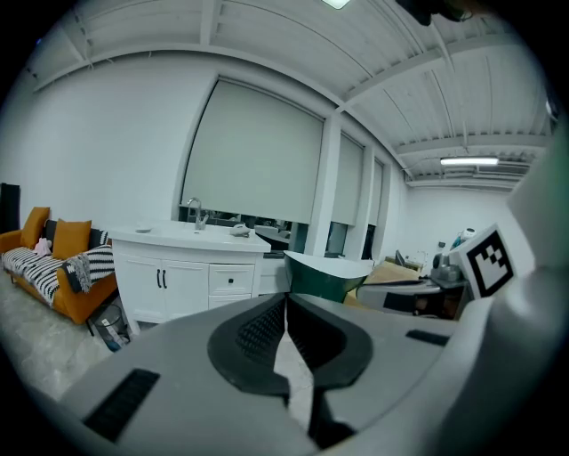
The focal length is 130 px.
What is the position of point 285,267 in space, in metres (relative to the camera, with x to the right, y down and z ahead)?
(0.008, 0.398, 1.303)

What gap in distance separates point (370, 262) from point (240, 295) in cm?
266.7

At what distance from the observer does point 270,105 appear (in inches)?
54.73

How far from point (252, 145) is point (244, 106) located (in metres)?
0.546

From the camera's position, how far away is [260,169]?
1471 mm

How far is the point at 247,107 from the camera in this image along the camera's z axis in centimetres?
127.9

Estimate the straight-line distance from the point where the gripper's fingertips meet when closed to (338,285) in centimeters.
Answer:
109.2

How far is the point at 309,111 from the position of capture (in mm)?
1622

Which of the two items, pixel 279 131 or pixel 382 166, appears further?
pixel 382 166

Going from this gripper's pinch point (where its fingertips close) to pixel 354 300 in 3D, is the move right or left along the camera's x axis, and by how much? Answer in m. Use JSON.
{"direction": "right", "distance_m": 0.570}

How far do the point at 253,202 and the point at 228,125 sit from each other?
0.954m

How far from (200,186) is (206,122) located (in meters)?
0.739

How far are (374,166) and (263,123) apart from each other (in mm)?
2550

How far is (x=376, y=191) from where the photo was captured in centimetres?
263.4

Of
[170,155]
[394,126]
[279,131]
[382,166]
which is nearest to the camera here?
[170,155]

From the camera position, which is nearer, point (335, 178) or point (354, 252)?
point (335, 178)

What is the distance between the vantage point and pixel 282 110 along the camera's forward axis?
146.9cm

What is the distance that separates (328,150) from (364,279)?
1691mm

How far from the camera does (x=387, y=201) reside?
2601 mm

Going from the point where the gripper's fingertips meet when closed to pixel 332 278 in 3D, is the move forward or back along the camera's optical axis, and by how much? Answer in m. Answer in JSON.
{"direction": "forward", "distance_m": 0.901}

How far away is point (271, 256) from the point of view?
168.5 cm

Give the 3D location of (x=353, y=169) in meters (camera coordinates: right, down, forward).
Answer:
(1.244, -1.056, 2.181)

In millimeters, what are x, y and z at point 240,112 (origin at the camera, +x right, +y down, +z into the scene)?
(-526, -1362, 1260)

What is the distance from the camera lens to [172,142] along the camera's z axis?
2.896 feet

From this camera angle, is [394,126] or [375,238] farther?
[375,238]

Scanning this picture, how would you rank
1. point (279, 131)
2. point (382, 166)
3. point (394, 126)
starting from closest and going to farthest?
point (279, 131) < point (394, 126) < point (382, 166)

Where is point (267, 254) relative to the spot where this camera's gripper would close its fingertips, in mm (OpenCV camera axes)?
(-236, 286, 1574)
